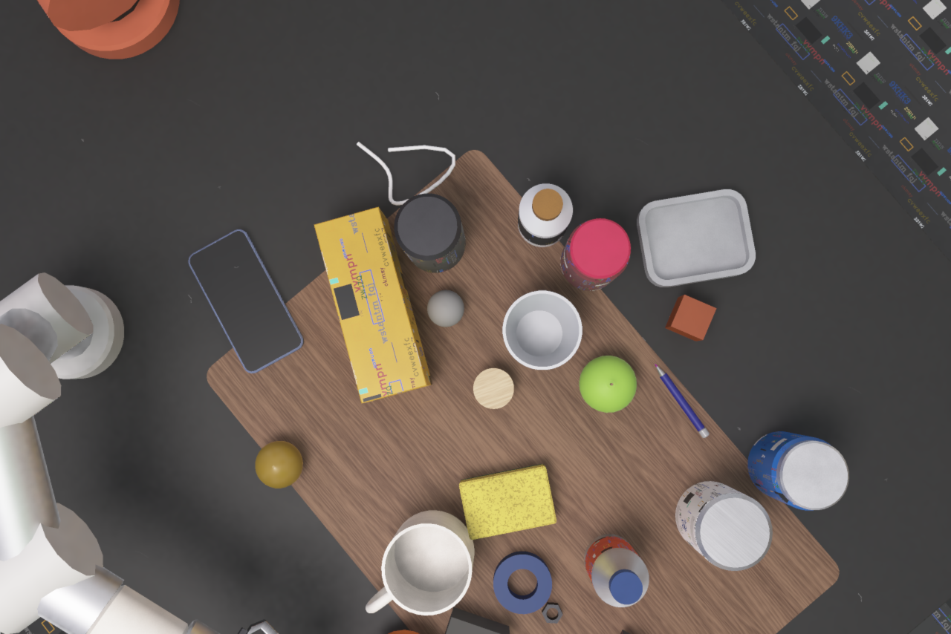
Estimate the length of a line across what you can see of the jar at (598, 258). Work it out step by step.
Physical size ≈ 6.0 cm
Edge pixels: (572, 232), (617, 276)
Size in the image = √((617 - 572)² + (276 - 232)²) = 63 px
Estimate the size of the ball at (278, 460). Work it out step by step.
Physical size ≈ 4.8 cm
Edge pixels: (278, 441), (278, 488)
Size in the image = 488 - 441 = 47 px
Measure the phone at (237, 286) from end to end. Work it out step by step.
Physical size ≈ 14.9 cm
Edge pixels: (213, 241), (277, 360)
Size in the image = √((277 - 213)² + (360 - 241)²) = 135 px
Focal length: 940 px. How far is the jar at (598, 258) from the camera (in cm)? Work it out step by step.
Depth = focal length · physical size / size in the image = 940 · 6.0 / 63 = 89.5 cm
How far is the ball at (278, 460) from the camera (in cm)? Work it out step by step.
Depth = focal length · physical size / size in the image = 940 · 4.8 / 47 = 96.0 cm
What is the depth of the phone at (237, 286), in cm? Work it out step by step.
Depth = focal length · physical size / size in the image = 940 · 14.9 / 135 = 103.7 cm
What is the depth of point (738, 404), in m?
1.02
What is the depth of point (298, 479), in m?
1.02
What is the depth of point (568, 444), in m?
1.02
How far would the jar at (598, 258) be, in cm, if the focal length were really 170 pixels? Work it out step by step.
Depth = focal length · physical size / size in the image = 170 · 6.0 / 63 = 16.2 cm
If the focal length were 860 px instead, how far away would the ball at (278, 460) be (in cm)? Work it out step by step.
Depth = focal length · physical size / size in the image = 860 · 4.8 / 47 = 87.8 cm
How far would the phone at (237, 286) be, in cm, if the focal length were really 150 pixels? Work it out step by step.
Depth = focal length · physical size / size in the image = 150 · 14.9 / 135 = 16.6 cm
